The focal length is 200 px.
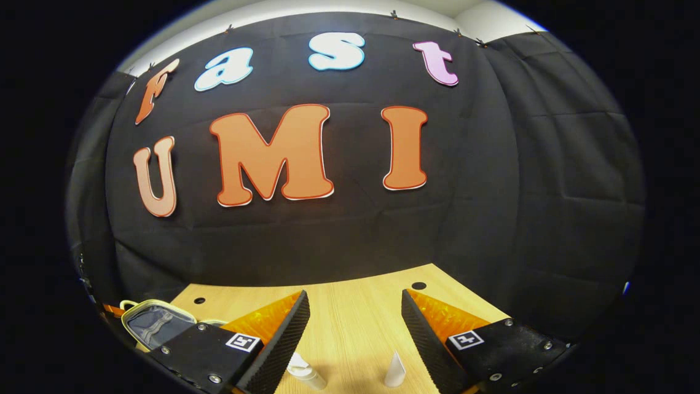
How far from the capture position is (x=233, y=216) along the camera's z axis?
0.535 metres

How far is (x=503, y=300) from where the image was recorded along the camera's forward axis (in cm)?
56.9

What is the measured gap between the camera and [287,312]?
0.343 feet

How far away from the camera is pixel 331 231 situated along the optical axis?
613mm

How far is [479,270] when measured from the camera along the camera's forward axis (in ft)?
2.171

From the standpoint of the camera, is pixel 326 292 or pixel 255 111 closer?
pixel 255 111

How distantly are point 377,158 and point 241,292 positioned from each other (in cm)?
75.4

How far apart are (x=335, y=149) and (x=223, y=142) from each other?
34.5 cm

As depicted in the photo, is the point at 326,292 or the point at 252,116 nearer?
the point at 252,116

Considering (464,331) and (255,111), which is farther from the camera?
(255,111)

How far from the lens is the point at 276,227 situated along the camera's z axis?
57.4 centimetres

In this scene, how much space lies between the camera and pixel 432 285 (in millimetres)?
581

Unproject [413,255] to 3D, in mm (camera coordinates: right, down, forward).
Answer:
(246, 254, 703)

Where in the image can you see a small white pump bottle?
[305, 372]

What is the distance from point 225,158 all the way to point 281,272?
0.471 m

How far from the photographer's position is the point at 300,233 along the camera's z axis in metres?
0.595

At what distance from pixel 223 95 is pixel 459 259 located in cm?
113.7

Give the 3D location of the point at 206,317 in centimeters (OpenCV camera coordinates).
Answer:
(-49.3, 45.3, 40.4)
